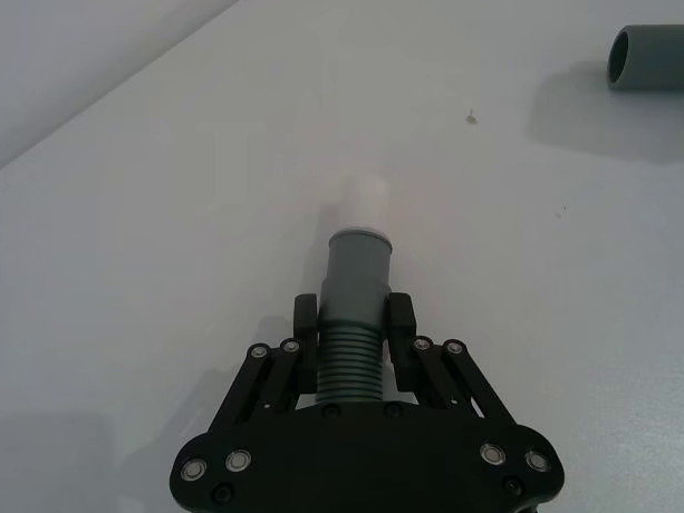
- Let me know how far beyond the spot at pixel (143,301) the spot at pixel (634,76) sits along the viewing direction.
Options: 5 centimetres | 3 centimetres | 9 centimetres
- 3 centimetres
- what is distance of the spot at pixel (400,126) to the camera
Options: 22 centimetres | 102 centimetres | 48 centimetres
- 22 centimetres
- How far from the camera would you say the spot at pixel (603,131) is?
Options: 34 centimetres | 51 centimetres | 15 centimetres | 22 centimetres
- 22 centimetres
- Need the closer of the spot at pixel (618,151) and the spot at pixel (215,397) to the camera.
Options: the spot at pixel (215,397) | the spot at pixel (618,151)
- the spot at pixel (215,397)
- What distance separates the spot at pixel (59,10) from the camera?
Options: 24 centimetres | 14 centimetres
- 24 centimetres
- If you measured straight from the spot at pixel (603,131) to the spot at pixel (143,301) with a ruler, what would you get?
Options: 24 centimetres | 73 centimetres | 42 centimetres
- 24 centimetres
